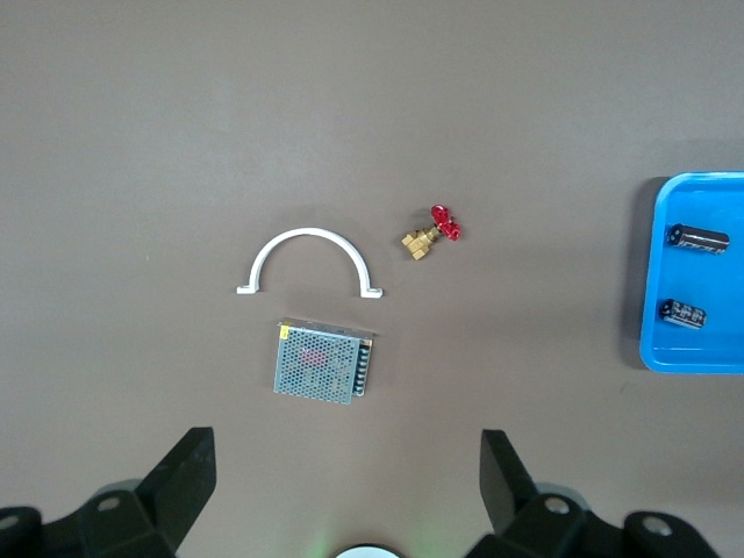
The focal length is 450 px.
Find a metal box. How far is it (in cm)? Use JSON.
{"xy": [321, 359], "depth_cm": 62.0}
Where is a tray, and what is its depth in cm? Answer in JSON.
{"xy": [703, 200], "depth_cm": 58.2}
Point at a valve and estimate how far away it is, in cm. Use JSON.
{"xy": [416, 241], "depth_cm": 59.3}
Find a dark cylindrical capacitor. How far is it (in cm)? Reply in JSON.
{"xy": [675, 313], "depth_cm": 59.0}
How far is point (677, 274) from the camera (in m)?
0.603
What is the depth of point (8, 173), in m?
0.628
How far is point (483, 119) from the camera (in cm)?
58.2
